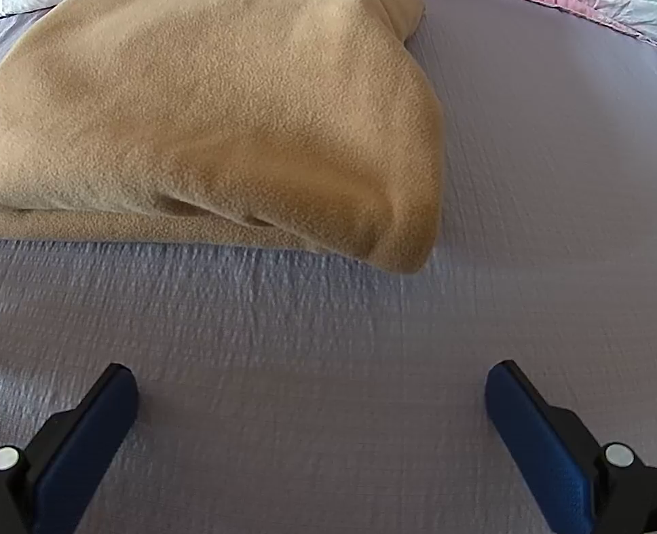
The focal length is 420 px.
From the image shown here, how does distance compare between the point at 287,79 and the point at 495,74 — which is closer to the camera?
the point at 287,79

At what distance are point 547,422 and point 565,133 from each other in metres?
0.17

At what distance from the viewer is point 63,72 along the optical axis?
128 mm

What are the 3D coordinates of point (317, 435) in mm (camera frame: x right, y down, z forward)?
(-3, 45, 107)

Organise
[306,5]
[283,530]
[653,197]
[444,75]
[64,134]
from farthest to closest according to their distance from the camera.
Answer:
[444,75], [653,197], [306,5], [64,134], [283,530]

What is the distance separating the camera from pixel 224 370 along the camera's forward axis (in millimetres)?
116

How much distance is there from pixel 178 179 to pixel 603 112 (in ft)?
0.79

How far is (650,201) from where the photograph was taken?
163 mm

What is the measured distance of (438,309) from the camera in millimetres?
129

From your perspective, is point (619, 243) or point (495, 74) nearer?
point (619, 243)

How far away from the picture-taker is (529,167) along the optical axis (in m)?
0.17

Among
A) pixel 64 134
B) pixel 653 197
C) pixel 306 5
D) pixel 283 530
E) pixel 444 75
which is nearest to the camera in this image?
pixel 283 530

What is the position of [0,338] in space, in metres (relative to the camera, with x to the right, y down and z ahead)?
(-0.118, 0.027, 0.116)

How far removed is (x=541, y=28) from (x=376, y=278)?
0.903 feet

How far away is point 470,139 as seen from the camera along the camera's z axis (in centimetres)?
17.7

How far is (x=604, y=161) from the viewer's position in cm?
17.6

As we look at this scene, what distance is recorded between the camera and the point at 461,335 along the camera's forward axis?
0.408 feet

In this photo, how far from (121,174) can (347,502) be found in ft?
0.36

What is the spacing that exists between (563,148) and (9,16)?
19.57 inches

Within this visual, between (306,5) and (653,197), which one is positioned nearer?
(306,5)

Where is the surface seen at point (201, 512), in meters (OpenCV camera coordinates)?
(-0.033, 0.065, 0.093)

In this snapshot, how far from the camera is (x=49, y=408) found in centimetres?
10.5

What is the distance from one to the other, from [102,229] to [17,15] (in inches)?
14.35
